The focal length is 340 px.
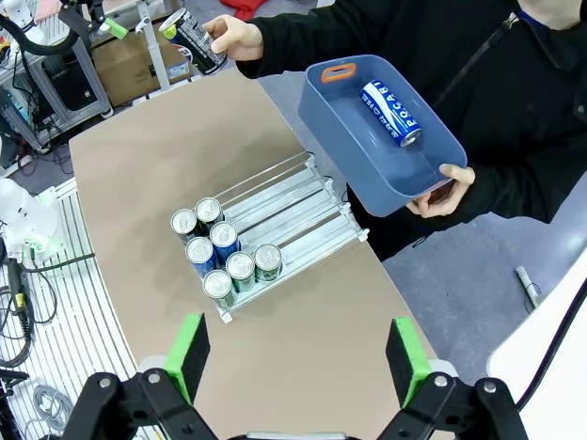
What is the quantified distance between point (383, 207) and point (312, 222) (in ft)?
0.893

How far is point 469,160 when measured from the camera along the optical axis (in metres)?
0.609

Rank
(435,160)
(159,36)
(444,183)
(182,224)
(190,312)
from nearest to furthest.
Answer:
(444,183) → (435,160) → (182,224) → (190,312) → (159,36)

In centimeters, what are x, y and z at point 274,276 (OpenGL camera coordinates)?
(-3.9, -11.6, -68.2)

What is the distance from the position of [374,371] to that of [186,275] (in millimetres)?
468

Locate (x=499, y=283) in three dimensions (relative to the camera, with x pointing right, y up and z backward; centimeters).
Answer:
(125.4, -37.5, -176.0)

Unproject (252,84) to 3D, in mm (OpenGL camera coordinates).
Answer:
(-121, 406, -950)

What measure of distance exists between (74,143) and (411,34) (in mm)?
923

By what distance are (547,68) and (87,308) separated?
1.177m

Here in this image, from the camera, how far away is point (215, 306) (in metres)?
0.697

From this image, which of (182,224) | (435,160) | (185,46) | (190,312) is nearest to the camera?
(185,46)

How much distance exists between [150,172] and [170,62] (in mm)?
1399

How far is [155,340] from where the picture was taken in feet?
2.164

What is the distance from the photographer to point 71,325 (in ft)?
2.505

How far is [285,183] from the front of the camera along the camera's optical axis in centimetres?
82.2

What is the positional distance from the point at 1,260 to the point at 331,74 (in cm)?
109.1

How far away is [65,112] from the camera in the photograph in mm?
1616

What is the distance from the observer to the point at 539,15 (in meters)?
0.376

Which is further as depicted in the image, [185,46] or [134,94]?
[134,94]

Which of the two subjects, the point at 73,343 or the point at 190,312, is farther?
the point at 73,343

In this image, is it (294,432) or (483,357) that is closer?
(294,432)

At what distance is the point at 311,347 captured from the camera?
68.2cm

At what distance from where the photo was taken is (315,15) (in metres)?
0.584
